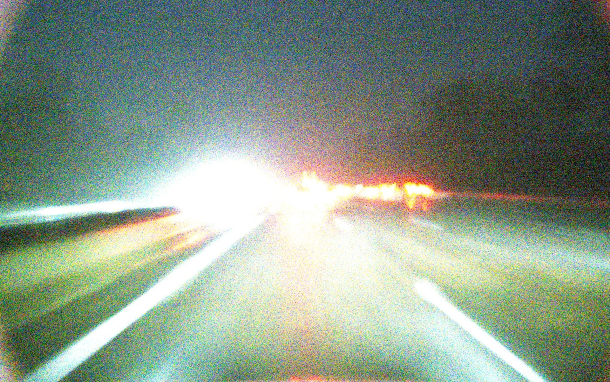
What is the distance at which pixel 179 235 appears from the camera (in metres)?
13.9

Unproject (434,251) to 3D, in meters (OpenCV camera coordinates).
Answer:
(3.05, 1.47, 12.61)

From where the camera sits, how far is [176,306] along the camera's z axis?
263 inches

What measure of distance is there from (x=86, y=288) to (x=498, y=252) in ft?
30.0

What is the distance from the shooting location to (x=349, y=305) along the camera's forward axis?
6.65 meters

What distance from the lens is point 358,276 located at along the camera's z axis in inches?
349

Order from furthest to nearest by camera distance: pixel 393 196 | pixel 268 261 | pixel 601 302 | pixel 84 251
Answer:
pixel 393 196 > pixel 268 261 > pixel 84 251 > pixel 601 302

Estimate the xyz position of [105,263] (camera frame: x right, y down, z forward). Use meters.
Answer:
(-3.46, 1.21, 8.66)

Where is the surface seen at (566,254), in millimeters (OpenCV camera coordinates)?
(5891, 1462, 11769)

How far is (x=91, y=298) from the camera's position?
7.18 m

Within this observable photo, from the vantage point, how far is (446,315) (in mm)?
6469

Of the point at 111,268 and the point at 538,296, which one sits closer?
the point at 538,296

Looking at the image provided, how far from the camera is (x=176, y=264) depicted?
1050 centimetres

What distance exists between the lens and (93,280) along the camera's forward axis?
7918mm

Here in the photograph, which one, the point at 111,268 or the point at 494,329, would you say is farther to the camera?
the point at 111,268

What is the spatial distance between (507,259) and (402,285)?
3.99 meters

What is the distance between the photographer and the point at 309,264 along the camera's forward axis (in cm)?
1029

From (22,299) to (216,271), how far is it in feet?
12.1

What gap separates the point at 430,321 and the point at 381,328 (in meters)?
0.75

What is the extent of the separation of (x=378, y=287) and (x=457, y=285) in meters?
1.30

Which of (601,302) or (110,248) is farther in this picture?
(110,248)

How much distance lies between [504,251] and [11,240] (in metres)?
10.6

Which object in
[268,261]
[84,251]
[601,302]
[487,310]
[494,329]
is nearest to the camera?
[494,329]
